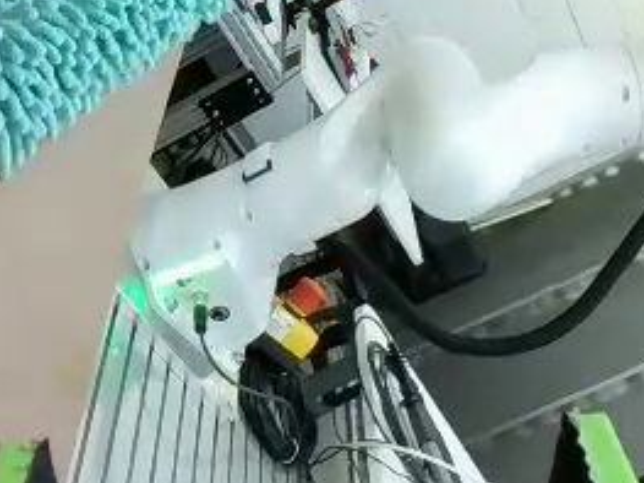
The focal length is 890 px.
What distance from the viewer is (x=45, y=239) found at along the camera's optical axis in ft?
1.65

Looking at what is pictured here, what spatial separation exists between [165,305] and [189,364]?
73 millimetres

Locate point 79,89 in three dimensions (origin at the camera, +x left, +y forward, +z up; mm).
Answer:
(147, 523, 92)

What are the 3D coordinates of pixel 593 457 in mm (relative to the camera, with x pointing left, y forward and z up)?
(-40, 125, -32)

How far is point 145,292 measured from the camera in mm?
883

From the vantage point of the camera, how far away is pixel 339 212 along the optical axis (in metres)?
0.89

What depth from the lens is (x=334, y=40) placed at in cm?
270.2

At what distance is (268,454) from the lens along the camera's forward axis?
1.02m

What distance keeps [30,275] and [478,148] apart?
443mm

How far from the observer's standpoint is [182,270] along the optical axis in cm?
88.6

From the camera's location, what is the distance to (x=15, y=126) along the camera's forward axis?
479 mm

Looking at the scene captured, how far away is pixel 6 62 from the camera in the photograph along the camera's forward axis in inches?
18.33

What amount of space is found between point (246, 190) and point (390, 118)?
6.20 inches

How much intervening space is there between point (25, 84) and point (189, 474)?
47.3 centimetres

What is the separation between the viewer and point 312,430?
1.12m

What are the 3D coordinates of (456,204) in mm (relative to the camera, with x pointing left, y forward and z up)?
(-123, 808, 33)
